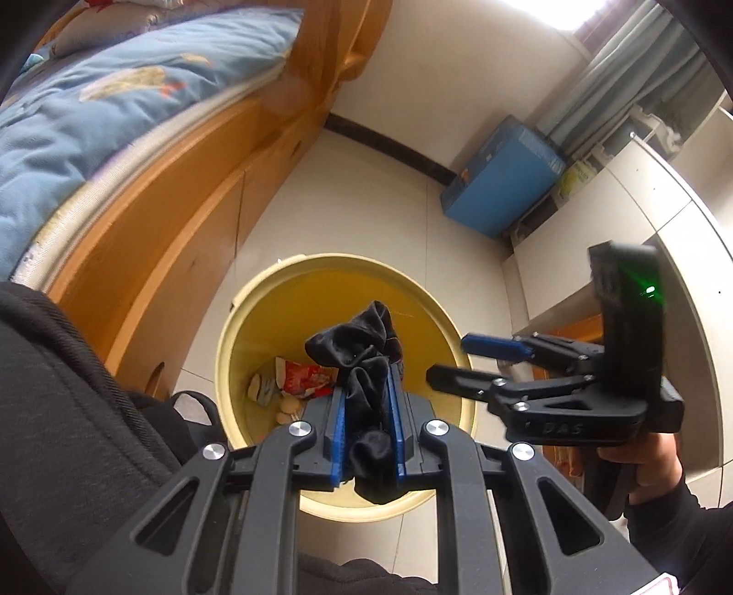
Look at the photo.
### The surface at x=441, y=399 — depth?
34.3 centimeters

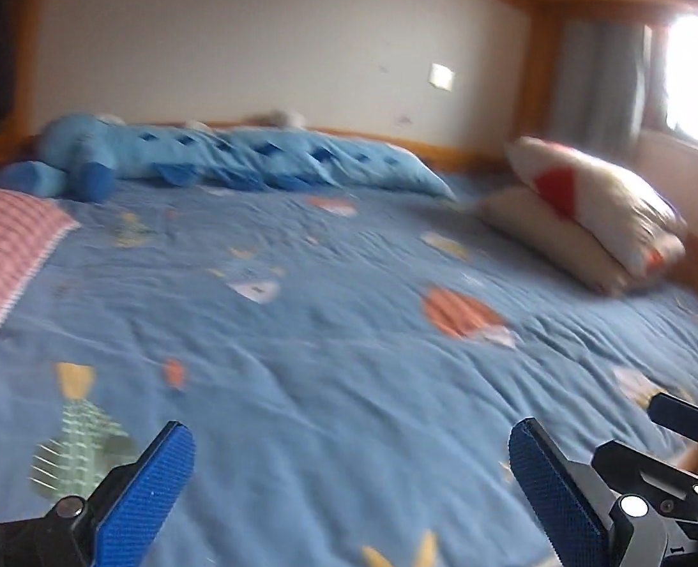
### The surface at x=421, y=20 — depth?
128.9 centimeters

